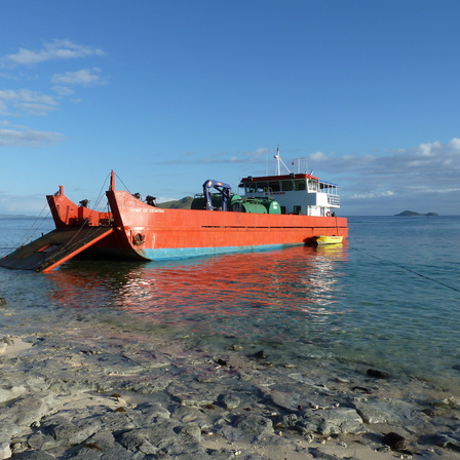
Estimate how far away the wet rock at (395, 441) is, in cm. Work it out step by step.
Opposite edges: (382, 441), (405, 441)
Physical size ≈ 22.8 cm
Size in the image = 405 - 382 = 23 px
Focal length ≈ 410 px
Distance = focal length * physical size / size in the image = 410 * 22.8 / 23 = 406.4 cm
